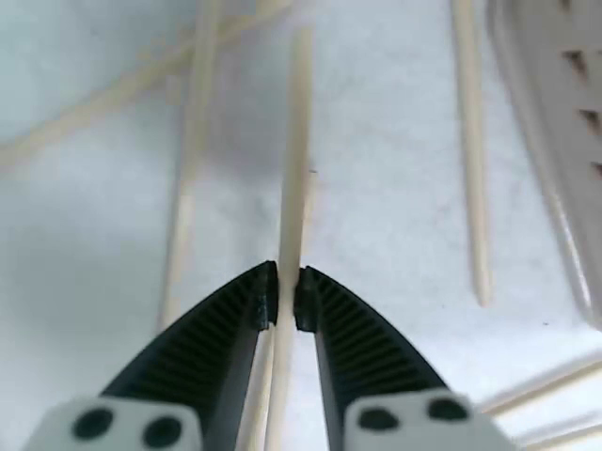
<question>Give me the depth of the spot at 479,76. Report lengths in cm.</question>
<answer>13.9</answer>
<question>Camera distance of the spot at 171,267 in cm?</question>
<answer>16.1</answer>
<question>Compared to the spot at 125,122, how much farther from the lens is the spot at 504,394 in cm?</question>
<answer>3.8</answer>
<question>Tell me the distance from the viewpoint to the spot at 338,364. Report lengths in cm.</question>
<answer>9.6</answer>
<question>How far apart are the spot at 338,364 and the spot at 479,76 in real space, point to point in cm?</question>
<answer>10.3</answer>
<question>Compared with the spot at 415,389, is the spot at 419,313 closer to the camera?</question>
<answer>no</answer>
